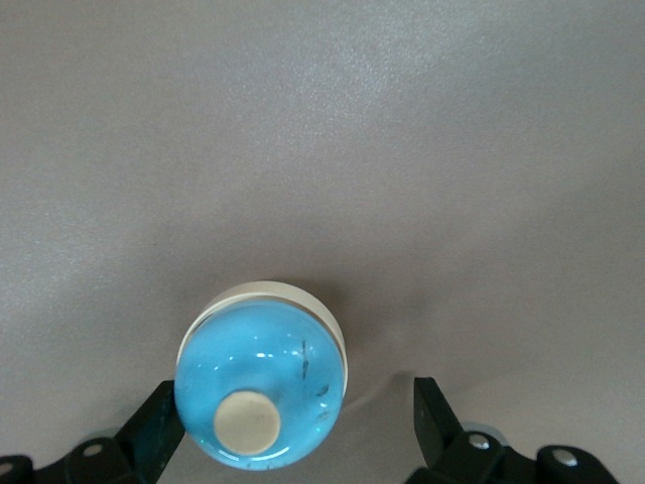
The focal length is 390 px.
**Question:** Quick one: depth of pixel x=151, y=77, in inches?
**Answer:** 5.7 inches

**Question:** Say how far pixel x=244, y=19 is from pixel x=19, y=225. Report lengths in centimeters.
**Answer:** 11.9 centimeters

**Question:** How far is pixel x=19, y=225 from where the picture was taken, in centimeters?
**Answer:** 15.3 centimeters

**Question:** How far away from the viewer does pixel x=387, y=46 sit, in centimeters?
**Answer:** 14.1 centimeters

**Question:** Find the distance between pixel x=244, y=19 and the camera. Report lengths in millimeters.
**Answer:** 142 millimeters

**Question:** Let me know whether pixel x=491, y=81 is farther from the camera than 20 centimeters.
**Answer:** No

